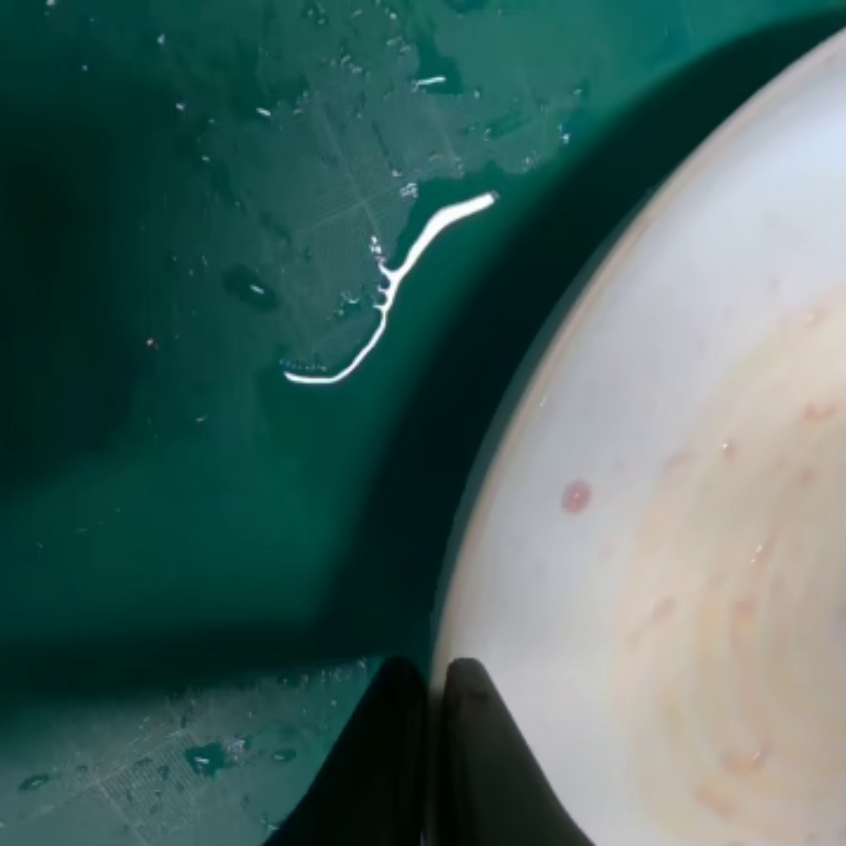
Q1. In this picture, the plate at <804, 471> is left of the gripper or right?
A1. right

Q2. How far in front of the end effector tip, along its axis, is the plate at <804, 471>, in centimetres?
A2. 3.1

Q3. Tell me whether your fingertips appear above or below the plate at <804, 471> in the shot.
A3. below

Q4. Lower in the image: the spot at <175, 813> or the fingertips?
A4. the spot at <175, 813>

